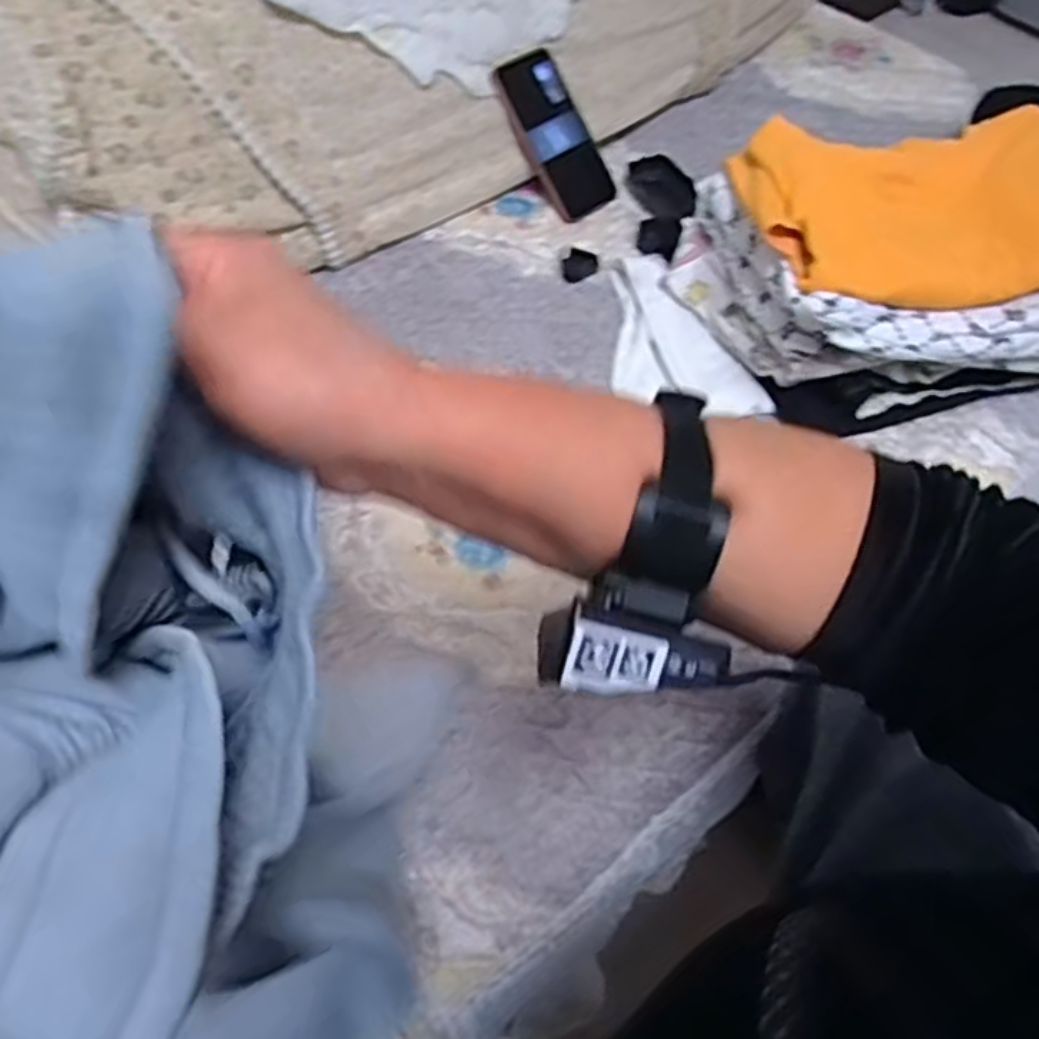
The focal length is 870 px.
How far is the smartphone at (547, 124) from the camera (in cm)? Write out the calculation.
Edge pixels: (514, 58), (591, 213)
Real size parallel to the image plane ≈ 17.2 cm
Apparent size = √((591 − 514)² + (213 − 58)²) = 173 px
Distance from the camera = focal length × real size ÷ apparent size = 870 × 17.2 ÷ 173 = 86.5 cm
